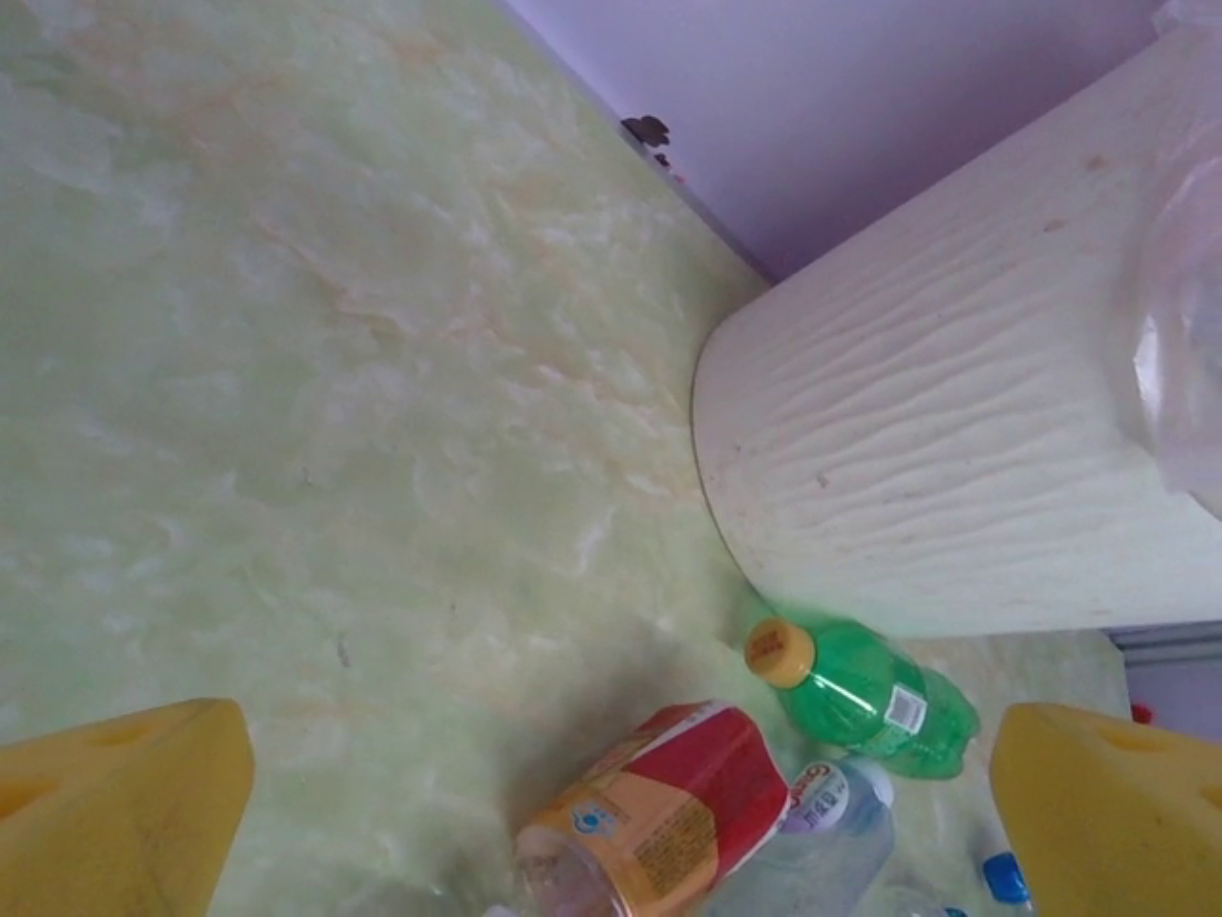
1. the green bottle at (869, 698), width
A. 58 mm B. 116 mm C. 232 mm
A
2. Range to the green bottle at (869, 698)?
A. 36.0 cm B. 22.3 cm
A
